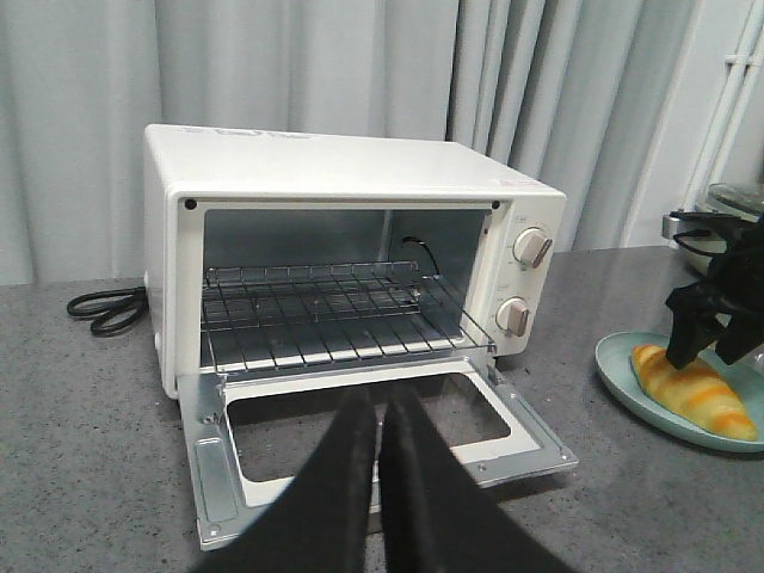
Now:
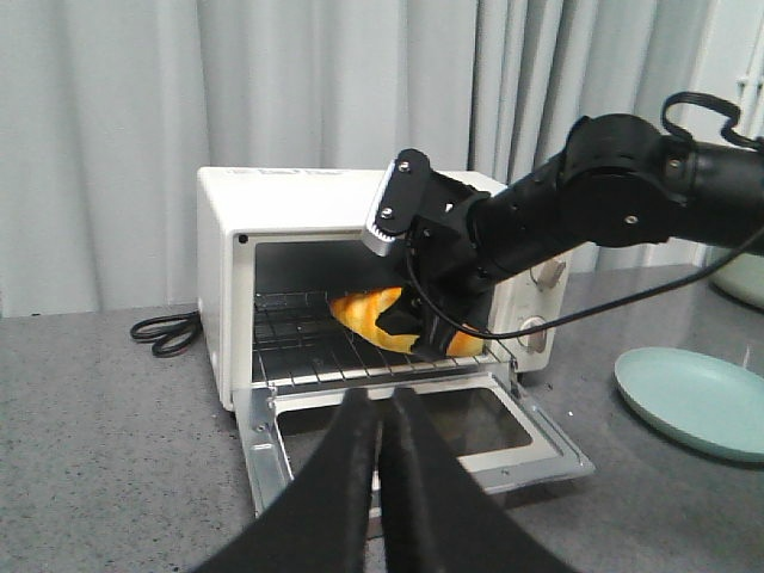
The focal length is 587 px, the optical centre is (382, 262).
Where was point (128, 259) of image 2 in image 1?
[65, 227]
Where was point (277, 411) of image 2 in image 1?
[228, 399]
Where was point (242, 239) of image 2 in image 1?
[190, 204]
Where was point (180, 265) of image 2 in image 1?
[126, 235]
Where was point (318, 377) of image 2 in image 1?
[275, 362]
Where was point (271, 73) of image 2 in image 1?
[228, 21]
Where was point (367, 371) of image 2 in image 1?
[330, 355]
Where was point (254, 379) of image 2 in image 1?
[202, 363]
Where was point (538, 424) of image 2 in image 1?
[517, 413]
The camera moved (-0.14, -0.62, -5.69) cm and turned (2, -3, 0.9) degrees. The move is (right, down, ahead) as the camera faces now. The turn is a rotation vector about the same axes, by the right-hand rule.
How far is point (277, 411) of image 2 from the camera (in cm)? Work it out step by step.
Same point in image 1: (228, 399)
Lens distortion: small
Corrected for the turn = (228, 399) rotated by (-2, 3, -0.9) degrees = (262, 421)
Shift in x = 262 − 277 = -15 px
Pixels from centre = 262 − 382 = -120 px
Depth = (focal length × move right − pixels from centre × move ahead) / shift = (587 × (-0.14) − (-120) × (-5.69)) / (-15) = (-82.18 − 682.8) / (-15) = -764.98 / (-15) = 51.0 cm
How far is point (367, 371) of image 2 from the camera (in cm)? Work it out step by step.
Same point in image 1: (330, 355)
Lens distortion: small
Corrected for the turn = (330, 355) rotated by (-2, 3, -0.9) degrees = (362, 376)
Shift in x = 362 − 367 = -5 px, too small to triangulate
Estimated depth ≈ 58.8 cm
